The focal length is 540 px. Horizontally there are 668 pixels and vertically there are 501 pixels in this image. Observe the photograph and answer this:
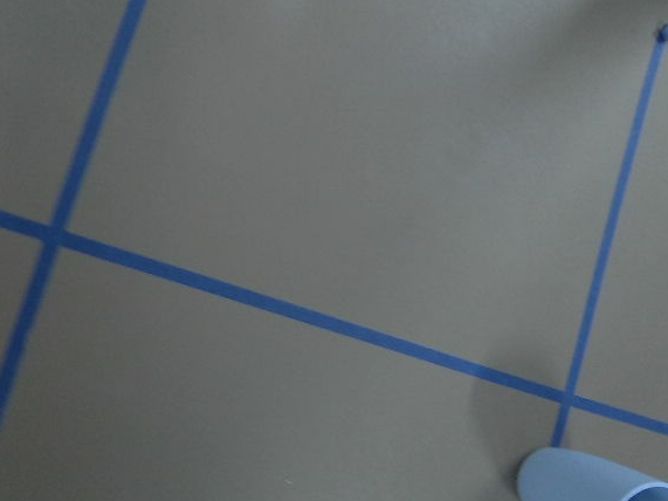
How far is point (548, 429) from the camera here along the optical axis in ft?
1.438

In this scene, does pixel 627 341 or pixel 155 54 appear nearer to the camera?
pixel 155 54

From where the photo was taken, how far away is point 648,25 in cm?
46.8

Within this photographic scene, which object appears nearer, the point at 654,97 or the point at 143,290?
the point at 143,290

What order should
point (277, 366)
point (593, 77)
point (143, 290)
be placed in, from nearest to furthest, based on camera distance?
point (143, 290), point (277, 366), point (593, 77)

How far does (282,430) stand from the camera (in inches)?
15.02

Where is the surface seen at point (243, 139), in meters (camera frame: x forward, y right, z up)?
(0.376, -0.062, 0.076)

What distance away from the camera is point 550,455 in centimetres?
41.2

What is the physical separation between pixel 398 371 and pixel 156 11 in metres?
0.301

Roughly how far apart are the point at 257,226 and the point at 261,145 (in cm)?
5.6

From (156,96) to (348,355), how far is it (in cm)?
22.1

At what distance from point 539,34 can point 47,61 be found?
0.362 meters

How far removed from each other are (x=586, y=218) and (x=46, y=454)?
0.434 metres

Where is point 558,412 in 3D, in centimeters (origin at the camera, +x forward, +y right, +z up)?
(44.1, 18.4, -13.3)

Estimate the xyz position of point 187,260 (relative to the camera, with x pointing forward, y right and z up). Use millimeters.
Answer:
(365, -98, -7)

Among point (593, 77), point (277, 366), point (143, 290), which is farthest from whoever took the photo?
point (593, 77)

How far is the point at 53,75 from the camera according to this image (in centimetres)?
34.4

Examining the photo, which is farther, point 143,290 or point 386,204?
point 386,204

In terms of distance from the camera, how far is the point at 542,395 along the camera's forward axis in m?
0.437

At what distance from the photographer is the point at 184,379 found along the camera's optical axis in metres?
0.364

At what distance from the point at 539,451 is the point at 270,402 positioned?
220 millimetres

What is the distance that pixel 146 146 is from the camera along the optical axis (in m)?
0.359

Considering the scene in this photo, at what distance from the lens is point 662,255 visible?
471mm
